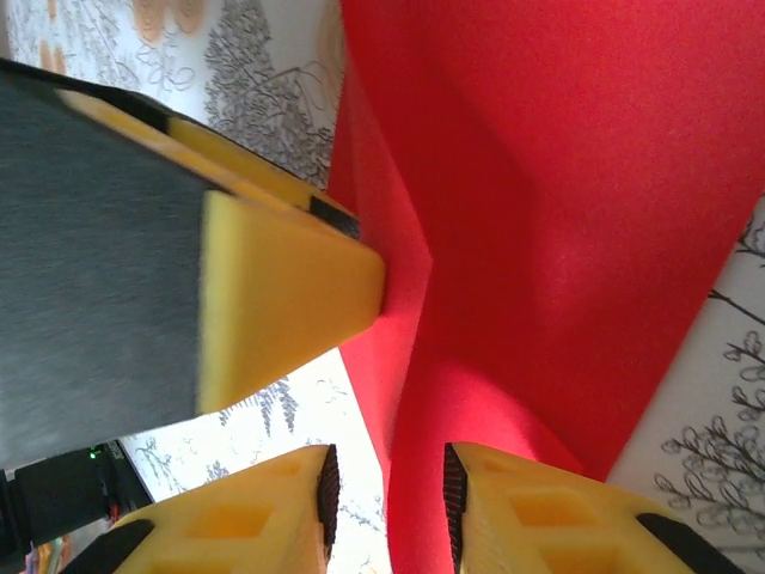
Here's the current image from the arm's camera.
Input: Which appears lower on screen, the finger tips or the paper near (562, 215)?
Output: the finger tips
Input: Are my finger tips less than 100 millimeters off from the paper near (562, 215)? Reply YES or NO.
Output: YES
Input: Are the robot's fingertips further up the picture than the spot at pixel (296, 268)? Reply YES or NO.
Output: NO
